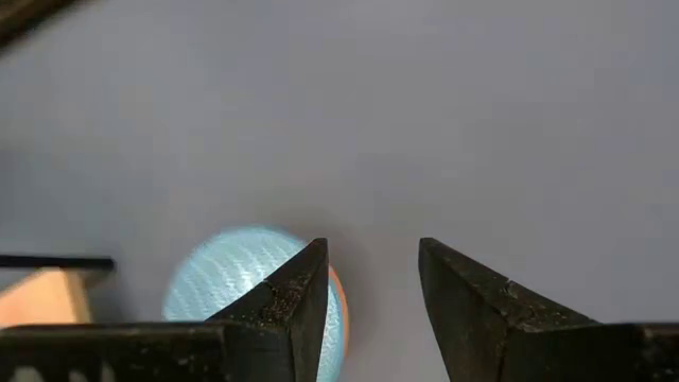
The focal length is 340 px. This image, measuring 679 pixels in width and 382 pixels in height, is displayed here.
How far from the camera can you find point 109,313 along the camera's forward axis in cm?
29.8

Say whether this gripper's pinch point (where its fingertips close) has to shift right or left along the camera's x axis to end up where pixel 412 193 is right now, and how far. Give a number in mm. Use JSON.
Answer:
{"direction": "right", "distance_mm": 42}

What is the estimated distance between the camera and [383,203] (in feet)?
0.858

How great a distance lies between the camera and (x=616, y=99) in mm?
237

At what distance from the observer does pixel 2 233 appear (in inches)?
13.28

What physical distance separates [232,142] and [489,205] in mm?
211

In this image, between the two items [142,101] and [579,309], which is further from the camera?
[142,101]

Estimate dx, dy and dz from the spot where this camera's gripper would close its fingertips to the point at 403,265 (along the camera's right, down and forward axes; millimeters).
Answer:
(35, 34, 144)

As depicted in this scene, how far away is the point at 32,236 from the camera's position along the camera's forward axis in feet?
1.078

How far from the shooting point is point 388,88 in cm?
27.1

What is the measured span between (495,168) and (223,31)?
261 millimetres

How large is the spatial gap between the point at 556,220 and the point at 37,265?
373 mm

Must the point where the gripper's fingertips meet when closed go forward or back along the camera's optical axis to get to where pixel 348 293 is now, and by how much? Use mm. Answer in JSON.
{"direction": "forward", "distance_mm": 150}

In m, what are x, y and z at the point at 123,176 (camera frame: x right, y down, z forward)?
(-0.201, -0.016, 0.313)

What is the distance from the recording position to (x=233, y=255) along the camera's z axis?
0.727 feet

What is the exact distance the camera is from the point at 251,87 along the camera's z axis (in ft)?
0.971

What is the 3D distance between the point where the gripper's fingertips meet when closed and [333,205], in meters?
0.161

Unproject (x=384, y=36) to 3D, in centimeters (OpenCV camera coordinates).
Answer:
(3.4, -12.8, 27.7)

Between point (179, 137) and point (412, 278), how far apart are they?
0.763ft

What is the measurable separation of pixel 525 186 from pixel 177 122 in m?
0.292

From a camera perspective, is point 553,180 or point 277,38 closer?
point 553,180

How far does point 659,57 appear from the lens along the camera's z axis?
0.766ft

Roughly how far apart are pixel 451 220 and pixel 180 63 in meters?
0.275

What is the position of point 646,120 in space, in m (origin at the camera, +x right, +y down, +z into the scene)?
(0.207, -0.050, 0.231)

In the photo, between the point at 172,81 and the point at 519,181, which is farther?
the point at 172,81
